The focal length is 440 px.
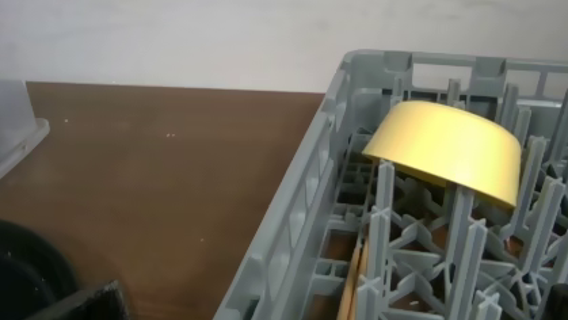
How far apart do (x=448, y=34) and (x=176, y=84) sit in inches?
15.56

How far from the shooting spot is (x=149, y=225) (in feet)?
1.35

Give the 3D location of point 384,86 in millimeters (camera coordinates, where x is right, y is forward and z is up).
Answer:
(114, 483, 83)

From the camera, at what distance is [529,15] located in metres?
0.52

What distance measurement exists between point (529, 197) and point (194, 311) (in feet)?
0.92

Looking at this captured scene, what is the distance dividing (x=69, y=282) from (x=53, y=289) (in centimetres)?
1.3

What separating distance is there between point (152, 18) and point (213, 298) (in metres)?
0.44

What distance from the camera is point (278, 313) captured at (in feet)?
0.81

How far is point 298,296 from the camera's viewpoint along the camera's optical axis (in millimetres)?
288

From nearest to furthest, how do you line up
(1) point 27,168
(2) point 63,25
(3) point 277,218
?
(3) point 277,218
(1) point 27,168
(2) point 63,25

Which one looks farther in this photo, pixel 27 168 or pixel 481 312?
pixel 27 168

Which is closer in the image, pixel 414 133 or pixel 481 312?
pixel 481 312

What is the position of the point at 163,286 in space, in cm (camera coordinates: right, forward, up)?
(-8.9, 34.6, -9.5)

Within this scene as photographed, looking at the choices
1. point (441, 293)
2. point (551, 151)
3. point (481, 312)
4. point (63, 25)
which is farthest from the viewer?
point (63, 25)

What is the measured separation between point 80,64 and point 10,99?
8.06 inches

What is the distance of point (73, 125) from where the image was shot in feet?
1.96

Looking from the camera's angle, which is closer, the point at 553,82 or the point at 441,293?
the point at 441,293

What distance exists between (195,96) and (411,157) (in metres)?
0.45

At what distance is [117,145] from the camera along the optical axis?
21.43 inches

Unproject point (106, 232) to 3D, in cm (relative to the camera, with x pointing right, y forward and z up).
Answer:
(-15.4, 40.7, -6.3)

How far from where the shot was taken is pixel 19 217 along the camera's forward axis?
1.418 feet

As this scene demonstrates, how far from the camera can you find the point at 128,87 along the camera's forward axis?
70.5 centimetres

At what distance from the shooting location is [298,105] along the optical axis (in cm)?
62.6
